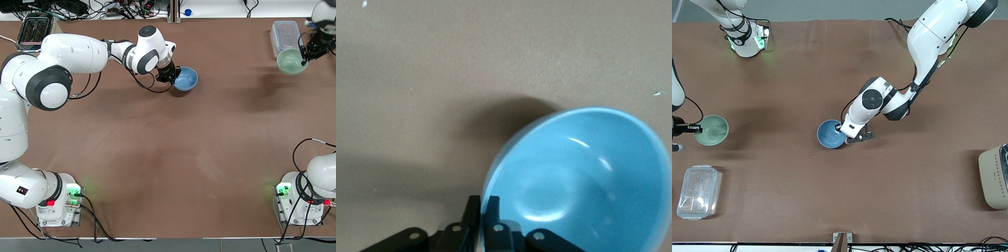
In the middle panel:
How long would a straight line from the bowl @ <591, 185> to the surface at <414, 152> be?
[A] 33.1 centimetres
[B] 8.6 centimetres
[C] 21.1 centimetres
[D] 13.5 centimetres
[D]
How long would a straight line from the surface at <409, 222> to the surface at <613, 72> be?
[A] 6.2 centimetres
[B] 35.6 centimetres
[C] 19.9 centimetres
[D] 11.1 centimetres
[C]
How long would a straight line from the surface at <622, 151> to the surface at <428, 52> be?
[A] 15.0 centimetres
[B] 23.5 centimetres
[A]
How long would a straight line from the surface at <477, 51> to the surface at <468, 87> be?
2.5 centimetres
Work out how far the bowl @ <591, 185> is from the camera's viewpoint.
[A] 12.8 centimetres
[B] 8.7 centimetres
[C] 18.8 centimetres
[C]
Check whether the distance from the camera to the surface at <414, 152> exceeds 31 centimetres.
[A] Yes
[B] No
[B]
